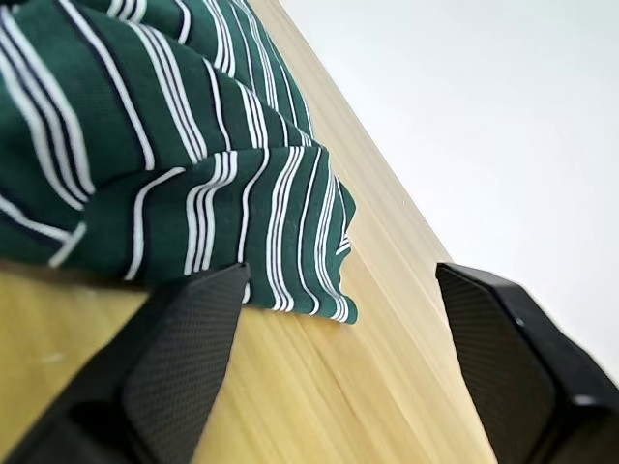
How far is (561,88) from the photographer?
487 mm

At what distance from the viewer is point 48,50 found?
0.085 metres

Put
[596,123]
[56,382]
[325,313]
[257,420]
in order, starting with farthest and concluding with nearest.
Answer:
1. [596,123]
2. [325,313]
3. [257,420]
4. [56,382]

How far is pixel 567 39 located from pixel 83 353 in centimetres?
72.8

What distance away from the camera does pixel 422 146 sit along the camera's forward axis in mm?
588

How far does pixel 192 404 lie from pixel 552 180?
647mm

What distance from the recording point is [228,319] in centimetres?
8.7

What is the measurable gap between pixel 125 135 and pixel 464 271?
113mm

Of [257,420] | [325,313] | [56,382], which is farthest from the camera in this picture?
[325,313]

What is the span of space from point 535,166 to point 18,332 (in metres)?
0.667

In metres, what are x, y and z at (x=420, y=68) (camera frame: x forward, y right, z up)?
(0.565, 0.201, 0.346)

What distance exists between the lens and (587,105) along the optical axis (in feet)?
1.562

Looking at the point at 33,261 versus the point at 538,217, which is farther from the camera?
the point at 538,217

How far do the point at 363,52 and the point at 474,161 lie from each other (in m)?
0.313

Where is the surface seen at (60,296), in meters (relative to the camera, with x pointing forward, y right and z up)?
(0.094, -0.082, -0.015)

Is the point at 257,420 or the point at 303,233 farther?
the point at 303,233

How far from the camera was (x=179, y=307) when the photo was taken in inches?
2.43

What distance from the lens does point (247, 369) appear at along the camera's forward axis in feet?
0.412

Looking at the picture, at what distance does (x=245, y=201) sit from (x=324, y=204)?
0.243 ft

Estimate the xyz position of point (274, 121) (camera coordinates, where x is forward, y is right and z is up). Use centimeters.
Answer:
(15.4, -2.2, 6.7)

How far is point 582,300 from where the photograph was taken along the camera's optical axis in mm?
516

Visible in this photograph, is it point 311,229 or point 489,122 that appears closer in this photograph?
point 311,229

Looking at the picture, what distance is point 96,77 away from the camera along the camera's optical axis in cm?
9.0
